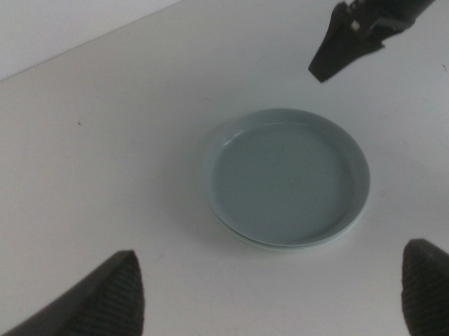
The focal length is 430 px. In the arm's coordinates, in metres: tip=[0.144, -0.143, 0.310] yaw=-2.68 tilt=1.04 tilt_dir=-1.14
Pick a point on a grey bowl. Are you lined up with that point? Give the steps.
Grey bowl: at (286, 174)
Going straight down, the gripper lands: below the image
Error right in the image ≈ 0.037 m
Error up in the image ≈ 0.247 m
Image right, in the arm's axes = (cos(yaw), sin(yaw)) = (cos(-2.68), sin(-2.68)) = (-0.895, -0.445)
Image up, in the arm's axes = (-sin(yaw), cos(yaw)) = (0.445, -0.895)
Move = error right · image right + error up · image up = 0.037 · (-0.895, -0.445) + 0.247 · (0.445, -0.895) = (0.077, -0.238) m
New position = tip + move = (0.144, -0.143) + (0.077, -0.238) = (0.221, -0.381) m
Distance to move = √(0.077² + (-0.238)²) = 0.250 m
Lined up (within 0.02 m)? 0.250 ≥ 0.02, so no
